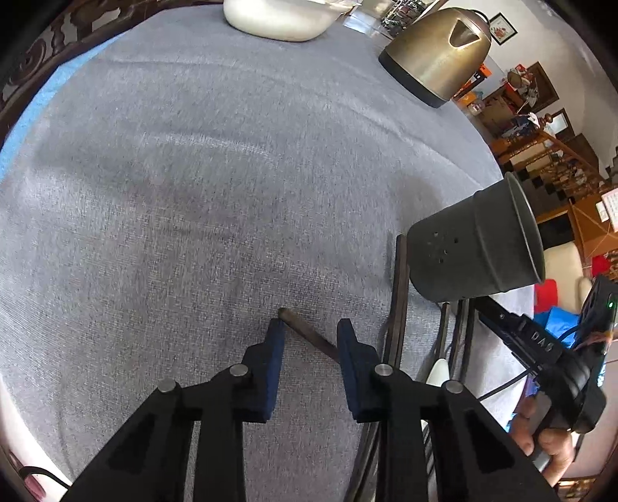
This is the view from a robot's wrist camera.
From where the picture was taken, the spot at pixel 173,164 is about 12.3 centimeters away.
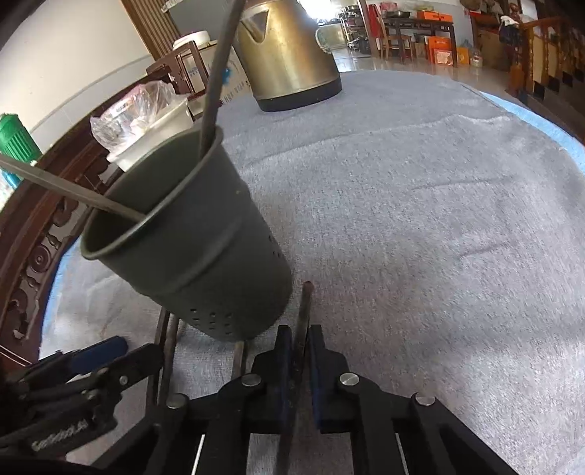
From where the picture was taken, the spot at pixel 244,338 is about 13.1 centimeters away.
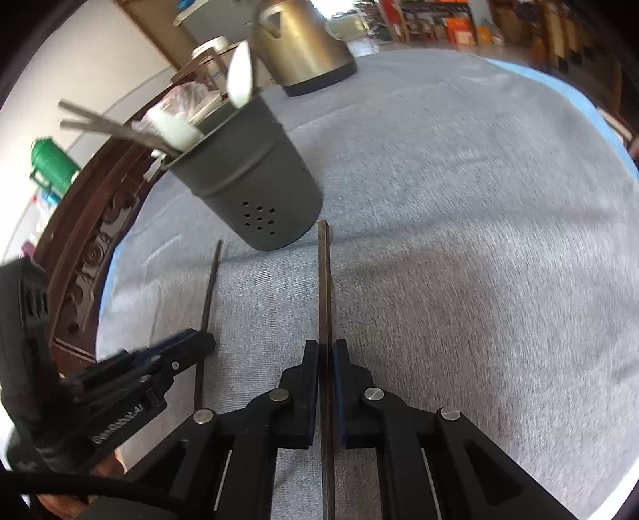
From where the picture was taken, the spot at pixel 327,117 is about 25.6 centimeters away.
